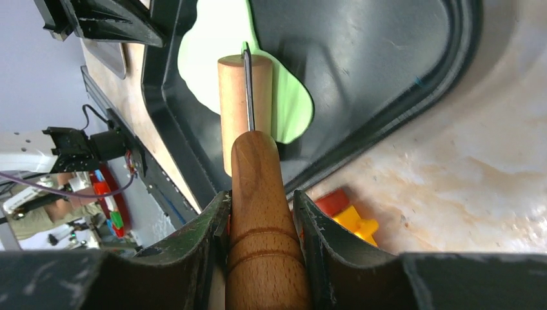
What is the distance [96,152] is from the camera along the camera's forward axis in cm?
56.7

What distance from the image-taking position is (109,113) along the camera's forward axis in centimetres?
64.9

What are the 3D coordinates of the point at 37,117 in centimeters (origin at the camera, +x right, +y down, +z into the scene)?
(-65.0, -10.9, 75.6)

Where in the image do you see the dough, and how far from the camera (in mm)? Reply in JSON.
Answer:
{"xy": [290, 110], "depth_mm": 215}

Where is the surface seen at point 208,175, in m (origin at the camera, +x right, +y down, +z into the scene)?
(-0.087, 0.024, 0.372)

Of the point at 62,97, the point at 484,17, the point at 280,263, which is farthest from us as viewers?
the point at 62,97

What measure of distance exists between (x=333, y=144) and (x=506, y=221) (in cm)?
10.2

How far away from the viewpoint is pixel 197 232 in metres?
0.088

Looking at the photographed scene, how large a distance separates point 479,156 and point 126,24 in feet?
1.088

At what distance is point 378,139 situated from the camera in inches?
6.13

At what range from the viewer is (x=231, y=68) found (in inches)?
7.46

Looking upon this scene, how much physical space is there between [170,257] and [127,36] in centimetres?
31.8

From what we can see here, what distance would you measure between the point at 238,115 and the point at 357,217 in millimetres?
110

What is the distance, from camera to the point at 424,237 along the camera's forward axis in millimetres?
168

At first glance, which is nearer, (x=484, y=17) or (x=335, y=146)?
(x=484, y=17)

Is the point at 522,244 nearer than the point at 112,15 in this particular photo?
Yes

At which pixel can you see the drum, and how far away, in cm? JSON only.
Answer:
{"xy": [235, 103], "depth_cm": 20.0}

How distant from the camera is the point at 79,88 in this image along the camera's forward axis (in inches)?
30.95

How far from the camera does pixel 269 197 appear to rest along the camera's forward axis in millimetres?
120
